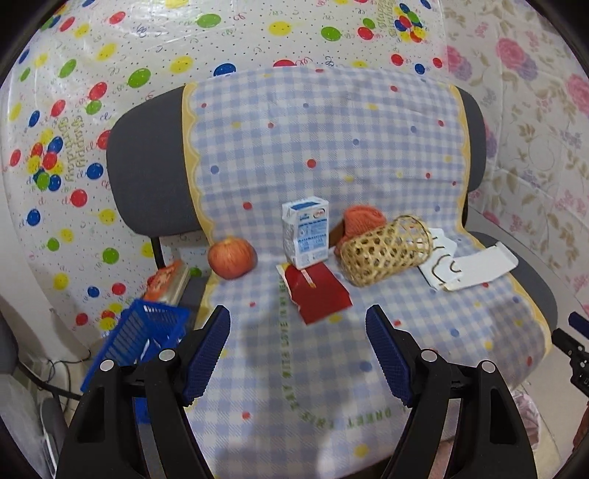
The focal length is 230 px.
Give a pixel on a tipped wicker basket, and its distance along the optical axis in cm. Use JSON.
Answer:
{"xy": [386, 254], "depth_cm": 29.5}

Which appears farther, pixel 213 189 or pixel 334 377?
pixel 213 189

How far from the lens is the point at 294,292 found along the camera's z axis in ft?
1.100

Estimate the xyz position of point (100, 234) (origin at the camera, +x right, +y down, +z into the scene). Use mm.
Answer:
(-477, -41, 400)

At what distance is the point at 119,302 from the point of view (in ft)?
1.628

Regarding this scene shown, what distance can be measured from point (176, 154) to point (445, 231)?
1.909 ft

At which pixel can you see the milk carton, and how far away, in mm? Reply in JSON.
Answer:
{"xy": [305, 233], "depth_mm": 359}

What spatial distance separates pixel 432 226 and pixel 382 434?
44.3cm

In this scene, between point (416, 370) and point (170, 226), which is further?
point (170, 226)

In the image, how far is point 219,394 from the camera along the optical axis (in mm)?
220

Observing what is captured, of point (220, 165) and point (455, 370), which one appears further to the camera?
point (220, 165)

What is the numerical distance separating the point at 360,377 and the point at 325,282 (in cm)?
16.1

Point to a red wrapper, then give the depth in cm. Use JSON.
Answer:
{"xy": [318, 293], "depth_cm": 32.8}

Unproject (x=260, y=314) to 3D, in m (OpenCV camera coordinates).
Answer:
(-0.052, 0.092, 0.320)

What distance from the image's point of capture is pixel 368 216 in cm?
35.6

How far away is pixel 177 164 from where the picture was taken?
0.334 metres

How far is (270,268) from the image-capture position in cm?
40.9

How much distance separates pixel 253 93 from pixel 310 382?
42.4 centimetres

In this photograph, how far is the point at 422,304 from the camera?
0.290 m

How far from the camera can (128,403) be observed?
52mm
